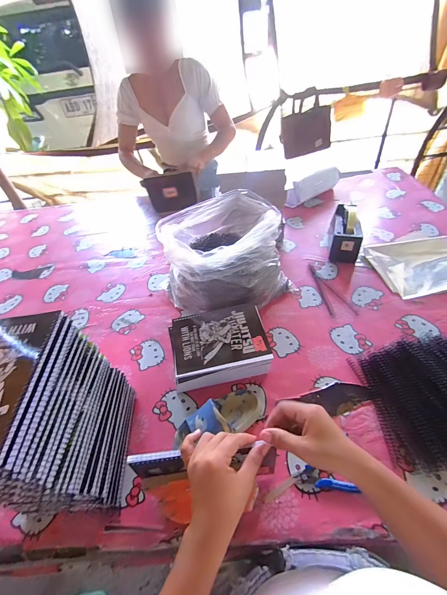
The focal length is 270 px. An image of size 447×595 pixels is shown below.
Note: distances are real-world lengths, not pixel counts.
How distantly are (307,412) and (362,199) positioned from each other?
1.036 meters

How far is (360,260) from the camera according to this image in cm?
83.1

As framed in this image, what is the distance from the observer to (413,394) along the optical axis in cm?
50.6

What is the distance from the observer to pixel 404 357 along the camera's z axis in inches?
21.52

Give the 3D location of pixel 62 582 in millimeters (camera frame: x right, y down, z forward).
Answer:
(-565, 1001, 961)

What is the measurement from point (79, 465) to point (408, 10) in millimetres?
2309

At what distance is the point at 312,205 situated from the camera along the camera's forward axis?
1.092m

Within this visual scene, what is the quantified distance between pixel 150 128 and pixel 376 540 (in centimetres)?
149.6

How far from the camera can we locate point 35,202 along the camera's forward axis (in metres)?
1.900

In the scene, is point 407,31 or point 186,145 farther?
point 407,31

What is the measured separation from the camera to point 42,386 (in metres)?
0.333

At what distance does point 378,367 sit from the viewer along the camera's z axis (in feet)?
1.838

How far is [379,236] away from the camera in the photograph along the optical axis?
0.917 m

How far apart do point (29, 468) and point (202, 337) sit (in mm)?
354

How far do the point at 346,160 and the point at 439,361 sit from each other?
1.576 metres

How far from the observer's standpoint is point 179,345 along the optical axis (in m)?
0.594

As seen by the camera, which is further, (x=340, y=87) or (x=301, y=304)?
(x=340, y=87)

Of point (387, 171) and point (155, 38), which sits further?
point (387, 171)

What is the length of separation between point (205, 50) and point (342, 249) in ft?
4.682

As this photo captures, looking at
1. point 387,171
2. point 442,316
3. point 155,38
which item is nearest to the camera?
point 442,316

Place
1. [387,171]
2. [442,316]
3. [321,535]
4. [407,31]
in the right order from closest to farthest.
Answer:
[321,535] < [442,316] < [387,171] < [407,31]

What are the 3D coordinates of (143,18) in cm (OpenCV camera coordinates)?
(-28.6, -100.2, 98.5)

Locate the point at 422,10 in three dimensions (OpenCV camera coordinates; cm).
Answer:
(101.1, -146.5, 139.6)
